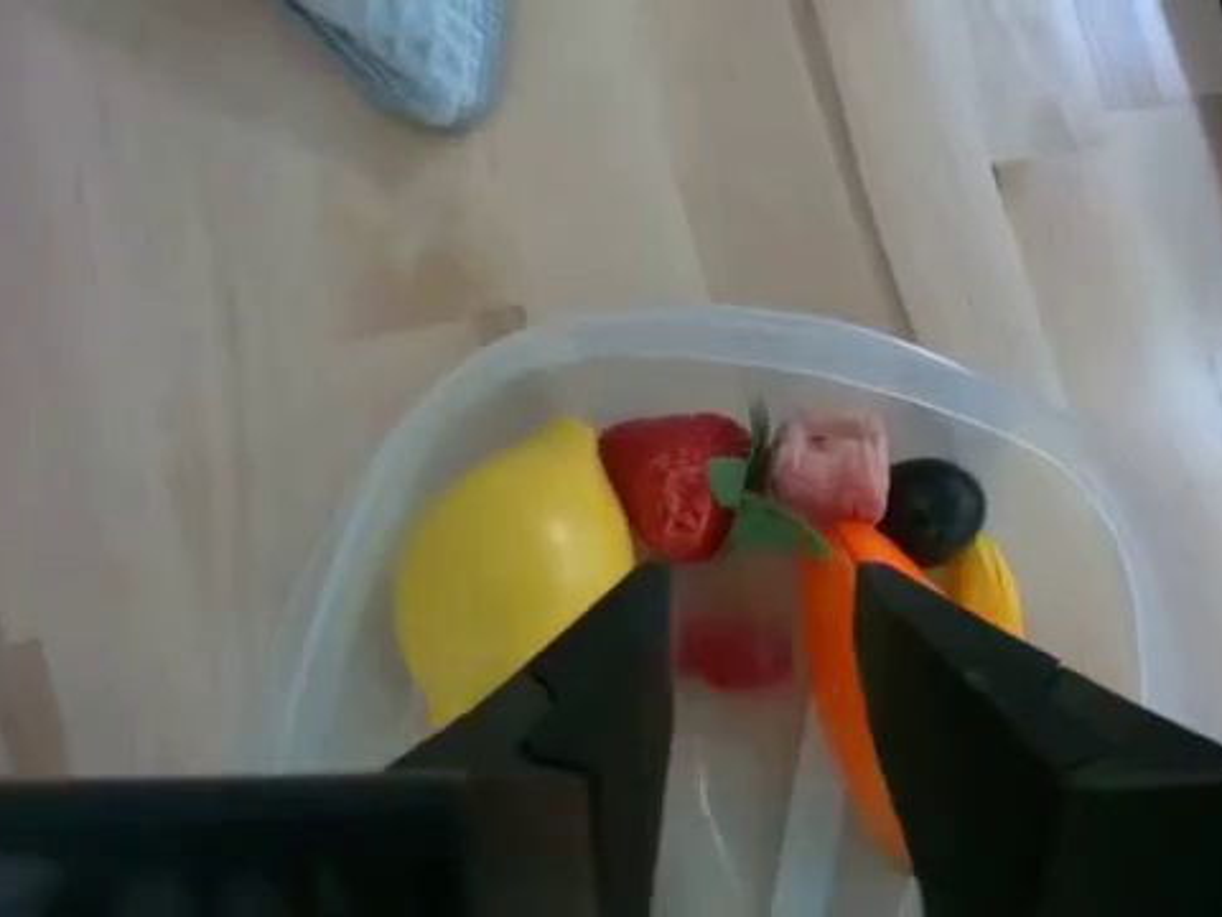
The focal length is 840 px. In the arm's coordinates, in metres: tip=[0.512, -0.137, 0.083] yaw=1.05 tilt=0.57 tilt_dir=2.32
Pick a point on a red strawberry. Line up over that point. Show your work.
Red strawberry: pixel (673, 485)
Where the gripper would land: (682, 604)
Error right in the image ≈ -0.008 m
Error up in the image ≈ 0.022 m
Image right, in the arm's axes = (cos(yaw), sin(yaw)) = (cos(1.05), sin(1.05)) = (0.498, 0.867)
Image up, in the arm's axes = (-sin(yaw), cos(yaw)) = (-0.867, 0.498)
Move = error right × image right + error up × image up = -0.008 × (0.498, 0.867) + 0.022 × (-0.867, 0.498) = (-0.023, 0.004) m
New position = tip + move = (0.512, -0.137) + (-0.023, 0.004) = (0.489, -0.133) m
Length of the move = √((-0.023)² + 0.004²) = 0.023 m
Lined up to begin with (within 0.02 m)? 0.023 ≥ 0.02, so no
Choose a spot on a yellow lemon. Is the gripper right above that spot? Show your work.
Yellow lemon: pixel (510, 546)
Where the gripper would land: (682, 604)
Error right in the image ≈ -0.037 m
Error up in the image ≈ 0.009 m
Image right, in the arm's axes = (cos(yaw), sin(yaw)) = (cos(1.05), sin(1.05)) = (0.498, 0.867)
Image up, in the arm's axes = (-sin(yaw), cos(yaw)) = (-0.867, 0.498)
Move = error right × image right + error up × image up = -0.037 × (0.498, 0.867) + 0.009 × (-0.867, 0.498) = (-0.026, -0.028) m
New position = tip + move = (0.512, -0.137) + (-0.026, -0.028) = (0.486, -0.165) m
Length of the move = √((-0.026)² + (-0.028)²) = 0.038 m
Lined up (within 0.02 m)? 0.038 ≥ 0.02, so no
